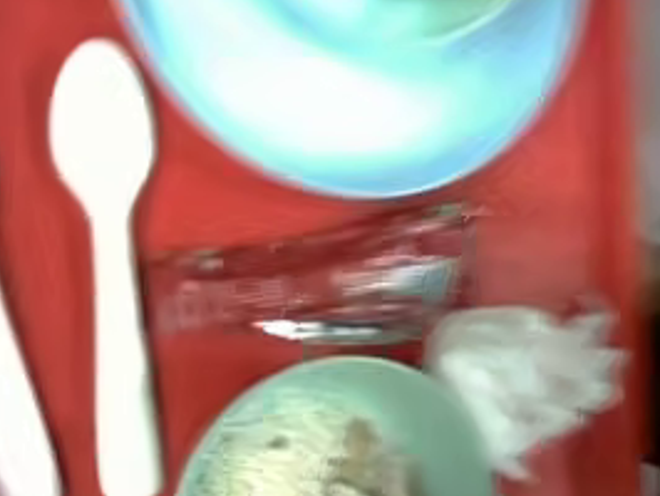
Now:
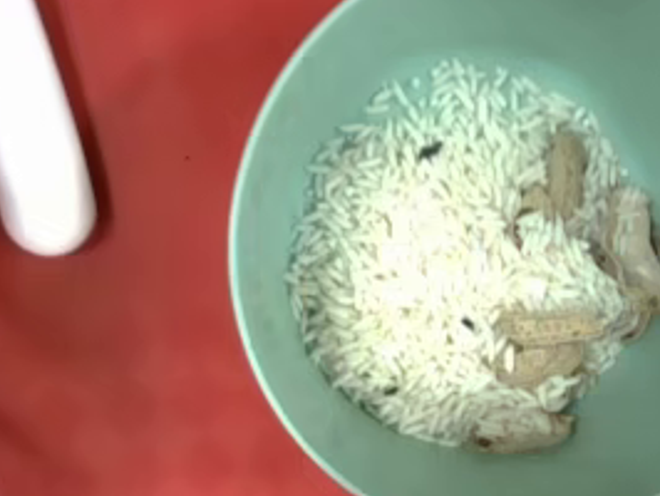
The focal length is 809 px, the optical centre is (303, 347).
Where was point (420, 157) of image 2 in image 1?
[270, 446]
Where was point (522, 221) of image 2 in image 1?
[332, 487]
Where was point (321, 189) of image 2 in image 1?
[206, 468]
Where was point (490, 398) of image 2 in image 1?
out of view
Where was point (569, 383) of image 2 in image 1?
out of view
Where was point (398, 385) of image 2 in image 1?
out of view
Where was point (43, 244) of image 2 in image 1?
out of view
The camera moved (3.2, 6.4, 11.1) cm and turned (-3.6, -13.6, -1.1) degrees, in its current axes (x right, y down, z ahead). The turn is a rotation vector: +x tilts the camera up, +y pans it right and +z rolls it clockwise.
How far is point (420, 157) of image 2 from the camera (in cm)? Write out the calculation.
In image 1: (270, 446)
Lens distortion: small
Without the rotation = (270, 446) rotated by (3.6, 13.6, 1.1) degrees = (462, 397)
Parallax in y = 397 - 157 = 240 px
Pixels from centre = 397 - 347 = 50 px
Depth = (focal length * move down - pixels from centre * move ahead) / parallax = (809 * 6.4 - 50 * 11.1) / 240 = (5177.6 - 555) / 240 = 4622.6 / 240 = 19.3 cm
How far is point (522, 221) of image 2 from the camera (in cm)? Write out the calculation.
In image 1: (332, 487)
Lens distortion: small
Without the rotation = (332, 487) rotated by (3.6, 13.6, 1.1) degrees = (526, 442)
Parallax in y = 442 - 221 = 221 px
Pixels from centre = 442 - 347 = 95 px
Depth = (focal length * move down - pixels from centre * move ahead) / parallax = (809 * 6.4 - 95 * 11.1) / 221 = (5177.6 - 1054.5) / 221 = 4123.1 / 221 = 18.7 cm
